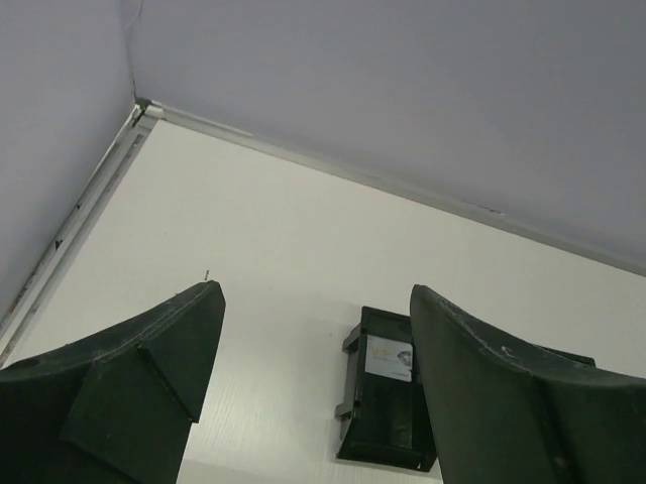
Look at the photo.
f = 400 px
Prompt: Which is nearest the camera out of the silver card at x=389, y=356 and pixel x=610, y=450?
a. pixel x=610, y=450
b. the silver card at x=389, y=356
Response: a. pixel x=610, y=450

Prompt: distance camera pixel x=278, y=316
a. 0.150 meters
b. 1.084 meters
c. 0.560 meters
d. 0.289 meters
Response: c. 0.560 meters

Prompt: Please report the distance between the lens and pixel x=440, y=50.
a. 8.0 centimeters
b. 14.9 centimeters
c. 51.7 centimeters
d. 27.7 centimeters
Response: c. 51.7 centimeters

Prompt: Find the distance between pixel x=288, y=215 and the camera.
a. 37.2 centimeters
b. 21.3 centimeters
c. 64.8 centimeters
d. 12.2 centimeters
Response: c. 64.8 centimeters

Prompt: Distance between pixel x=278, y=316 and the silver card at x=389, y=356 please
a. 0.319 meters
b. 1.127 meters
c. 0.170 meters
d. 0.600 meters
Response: c. 0.170 meters

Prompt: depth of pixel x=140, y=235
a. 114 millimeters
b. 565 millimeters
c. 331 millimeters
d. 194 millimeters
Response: b. 565 millimeters

